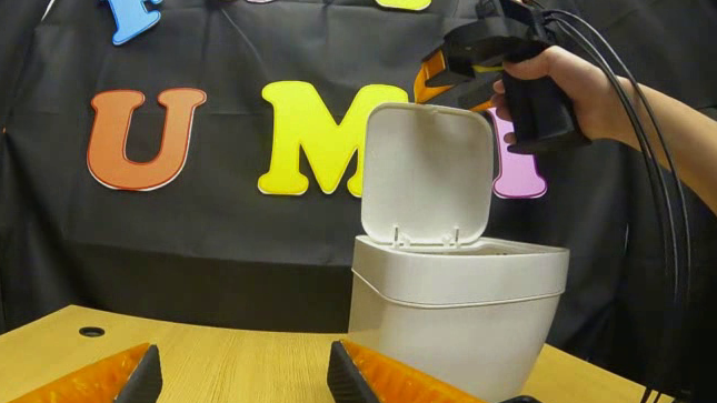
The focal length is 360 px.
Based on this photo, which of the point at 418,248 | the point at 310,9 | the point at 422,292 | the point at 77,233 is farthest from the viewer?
the point at 310,9

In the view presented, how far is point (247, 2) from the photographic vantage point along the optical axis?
0.830 metres

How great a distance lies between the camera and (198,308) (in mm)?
738

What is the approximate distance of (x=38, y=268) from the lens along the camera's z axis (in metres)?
0.626

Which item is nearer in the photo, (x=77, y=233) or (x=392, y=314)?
(x=392, y=314)

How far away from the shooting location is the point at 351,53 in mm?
897

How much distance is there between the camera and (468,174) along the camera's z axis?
0.504 m

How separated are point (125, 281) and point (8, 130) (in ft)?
1.892

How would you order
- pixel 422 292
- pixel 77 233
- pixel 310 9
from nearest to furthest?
pixel 422 292 → pixel 77 233 → pixel 310 9

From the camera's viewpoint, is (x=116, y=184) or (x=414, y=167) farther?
(x=116, y=184)

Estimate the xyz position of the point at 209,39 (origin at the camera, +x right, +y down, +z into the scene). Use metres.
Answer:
(-0.371, -0.508, 0.809)

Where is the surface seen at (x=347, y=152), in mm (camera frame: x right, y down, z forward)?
(-24, -135, 864)

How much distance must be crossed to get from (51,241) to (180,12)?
817 millimetres

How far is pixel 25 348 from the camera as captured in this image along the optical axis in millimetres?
370

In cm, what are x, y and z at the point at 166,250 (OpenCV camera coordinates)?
(-43.9, 13.2, 72.7)

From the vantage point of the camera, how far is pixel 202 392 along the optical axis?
0.422 metres

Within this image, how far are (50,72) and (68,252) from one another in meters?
0.581

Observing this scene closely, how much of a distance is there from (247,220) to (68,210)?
471 mm

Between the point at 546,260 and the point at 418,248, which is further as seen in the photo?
the point at 418,248

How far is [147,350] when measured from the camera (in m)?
0.118

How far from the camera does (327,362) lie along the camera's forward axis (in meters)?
0.620

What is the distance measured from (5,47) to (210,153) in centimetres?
71.8

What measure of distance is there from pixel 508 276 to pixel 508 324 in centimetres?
5.2
